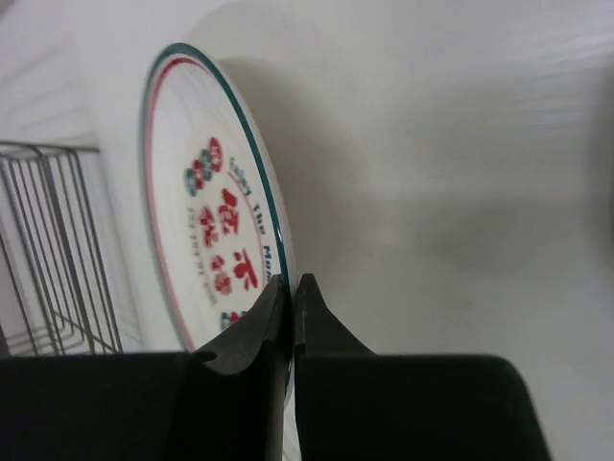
Between pixel 217,291 and pixel 366,230, the object deeper in the scene is pixel 217,291.
Of pixel 529,387 and pixel 105,36, the more remote from the camera is pixel 105,36.
From the viewpoint of this photo, pixel 193,291 is 26.2 cm away.
The camera is separated from pixel 200,213 by 23.5 cm.
Along the camera's viewing axis, pixel 252,324 is 9.3 cm out.
